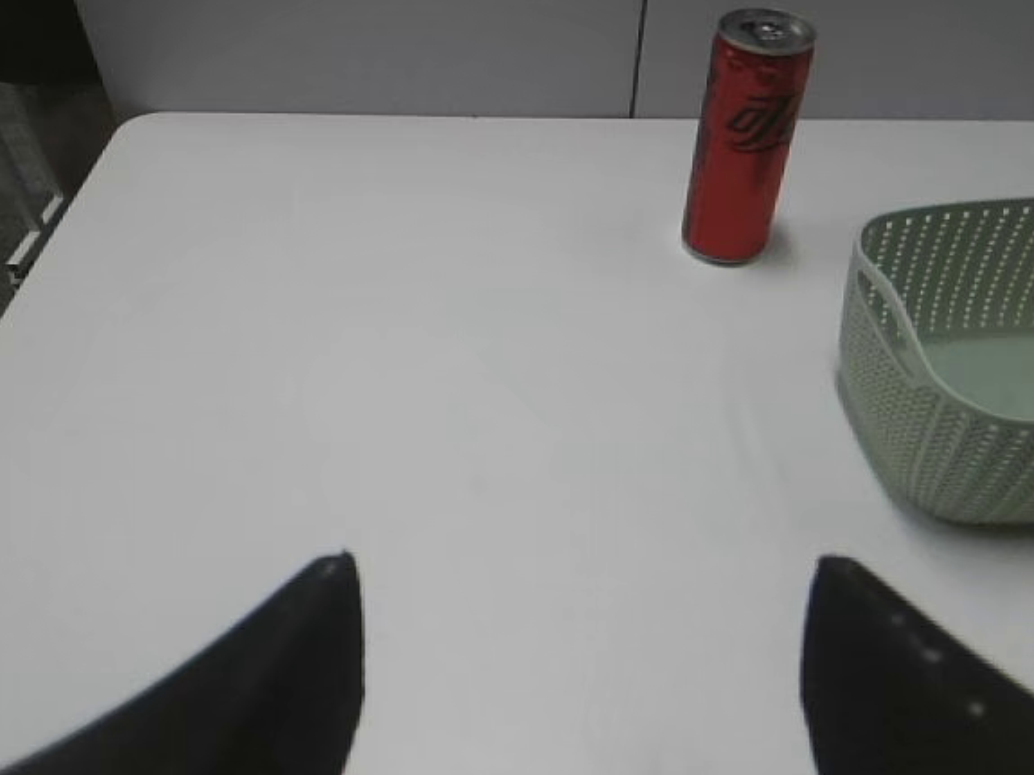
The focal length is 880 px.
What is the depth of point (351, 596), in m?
0.114
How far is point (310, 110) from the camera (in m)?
0.696
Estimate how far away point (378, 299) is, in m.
0.529
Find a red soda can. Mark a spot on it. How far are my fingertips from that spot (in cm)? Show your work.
Where the fingertips would meet: at (577, 617), depth ≈ 12.0 cm
Red soda can: at (747, 137), depth ≈ 50.0 cm
Ahead = object depth - fingertip depth = 50.0 - 12.0 = 38.0 cm
Right of the fingertips ≈ 10.2 cm
Down from the fingertips ≈ -17.1 cm
Total distance = sqrt(ahead^2 + right^2 + down^2) = sqrt(38.0^2 + 10.2^2 + (-17.1)^2) = 42.9 cm
